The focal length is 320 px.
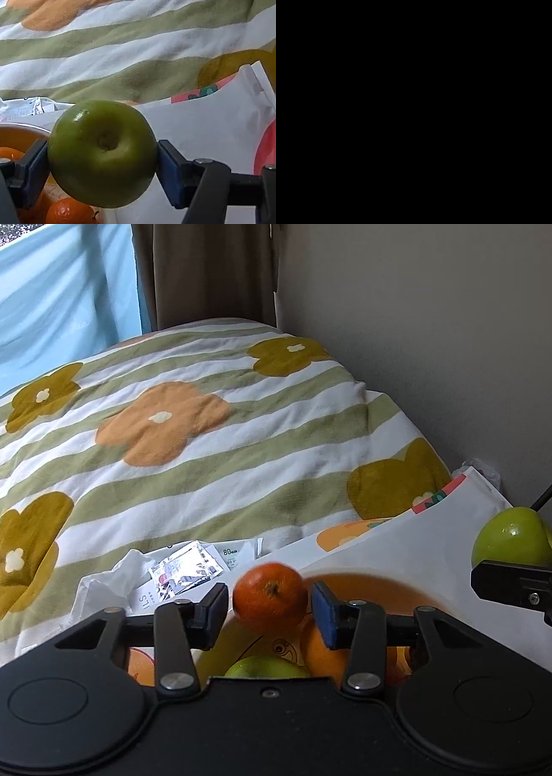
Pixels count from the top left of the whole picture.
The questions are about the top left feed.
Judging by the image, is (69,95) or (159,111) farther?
(69,95)

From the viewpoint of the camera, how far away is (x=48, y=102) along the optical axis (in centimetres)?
49.6

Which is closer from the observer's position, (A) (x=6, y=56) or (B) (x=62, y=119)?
(B) (x=62, y=119)

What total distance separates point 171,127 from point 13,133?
12.9 cm

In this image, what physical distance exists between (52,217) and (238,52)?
43.9 cm

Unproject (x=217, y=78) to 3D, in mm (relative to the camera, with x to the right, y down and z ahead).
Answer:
(130, -52, 511)

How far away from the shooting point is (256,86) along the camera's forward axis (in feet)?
0.80

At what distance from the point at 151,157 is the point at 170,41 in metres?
0.46

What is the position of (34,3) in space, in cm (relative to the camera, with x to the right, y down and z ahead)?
(-24.2, -25.3, 69.5)

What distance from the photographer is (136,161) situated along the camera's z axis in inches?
4.82

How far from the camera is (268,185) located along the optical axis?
86 mm

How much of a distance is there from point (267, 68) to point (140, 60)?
21.4 cm

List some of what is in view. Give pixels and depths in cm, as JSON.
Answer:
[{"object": "fruit bowl", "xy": [13, 133], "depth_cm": 24.7}, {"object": "green apple", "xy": [102, 151], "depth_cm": 12.2}, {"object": "white printed cloth", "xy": [216, 133], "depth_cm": 25.6}]

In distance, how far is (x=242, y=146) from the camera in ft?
0.79

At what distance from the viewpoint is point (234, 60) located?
20.60 inches

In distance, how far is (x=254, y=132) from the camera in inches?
9.32

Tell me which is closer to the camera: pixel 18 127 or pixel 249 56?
pixel 18 127

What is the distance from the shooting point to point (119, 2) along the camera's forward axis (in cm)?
66.1
